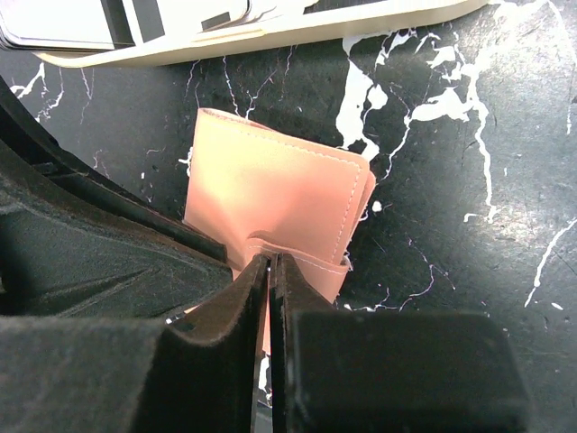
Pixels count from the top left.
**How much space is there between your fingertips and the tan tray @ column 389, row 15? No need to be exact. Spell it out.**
Four inches

